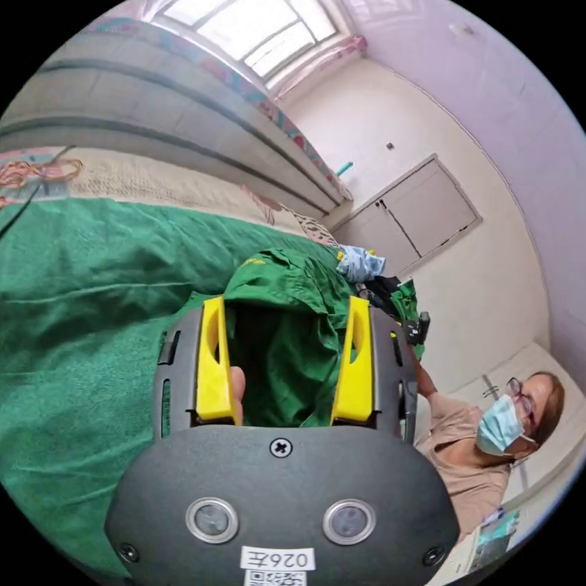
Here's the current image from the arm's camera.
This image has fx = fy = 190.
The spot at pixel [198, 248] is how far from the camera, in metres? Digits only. 0.367
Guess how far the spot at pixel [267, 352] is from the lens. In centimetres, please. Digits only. 27.6
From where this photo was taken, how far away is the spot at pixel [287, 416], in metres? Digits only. 0.237
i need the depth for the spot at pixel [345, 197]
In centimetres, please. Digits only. 280.6
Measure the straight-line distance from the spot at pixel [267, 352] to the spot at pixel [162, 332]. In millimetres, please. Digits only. 164
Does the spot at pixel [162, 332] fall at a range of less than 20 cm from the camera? No.
